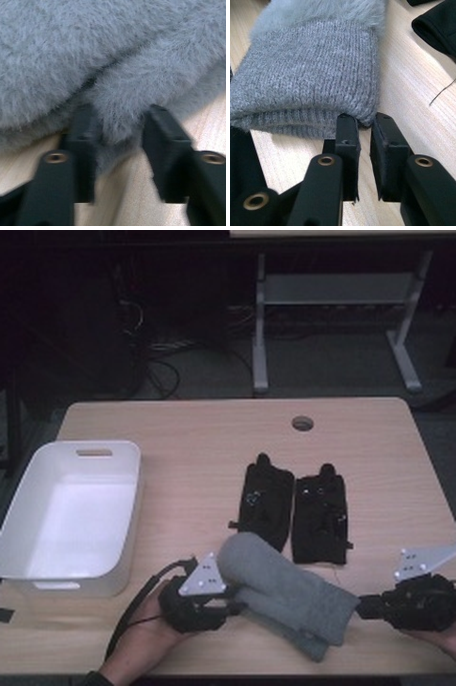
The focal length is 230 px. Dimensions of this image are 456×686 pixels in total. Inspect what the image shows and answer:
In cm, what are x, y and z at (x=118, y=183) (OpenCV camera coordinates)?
(0.3, 3.8, 12.4)

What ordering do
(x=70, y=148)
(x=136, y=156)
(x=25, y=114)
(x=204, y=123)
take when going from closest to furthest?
(x=70, y=148) → (x=25, y=114) → (x=136, y=156) → (x=204, y=123)

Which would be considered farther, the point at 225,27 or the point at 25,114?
the point at 225,27

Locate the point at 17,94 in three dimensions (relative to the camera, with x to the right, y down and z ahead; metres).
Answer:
(-0.043, -0.008, 0.099)

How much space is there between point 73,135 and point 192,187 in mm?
41

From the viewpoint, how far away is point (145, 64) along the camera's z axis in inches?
4.00

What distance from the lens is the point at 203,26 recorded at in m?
0.119

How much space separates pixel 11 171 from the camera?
122mm

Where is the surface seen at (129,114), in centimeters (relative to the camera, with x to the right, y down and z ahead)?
(0.7, 0.1, 9.7)

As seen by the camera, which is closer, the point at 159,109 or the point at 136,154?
the point at 159,109

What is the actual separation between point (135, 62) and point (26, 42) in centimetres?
5.0

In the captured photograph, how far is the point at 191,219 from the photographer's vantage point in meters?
0.073

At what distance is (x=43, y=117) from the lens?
9.9cm

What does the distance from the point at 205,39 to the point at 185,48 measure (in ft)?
0.057

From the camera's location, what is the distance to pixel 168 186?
7.9cm

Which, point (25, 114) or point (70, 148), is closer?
point (70, 148)

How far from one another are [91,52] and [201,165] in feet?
0.226

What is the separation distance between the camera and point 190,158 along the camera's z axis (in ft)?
0.243

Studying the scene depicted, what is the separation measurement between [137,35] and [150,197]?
8.3 centimetres

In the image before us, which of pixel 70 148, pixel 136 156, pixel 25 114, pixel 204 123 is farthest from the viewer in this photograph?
pixel 204 123

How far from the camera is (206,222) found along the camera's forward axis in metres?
0.065

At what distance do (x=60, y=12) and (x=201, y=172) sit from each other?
89 millimetres

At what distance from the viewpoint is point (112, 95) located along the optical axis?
0.325ft
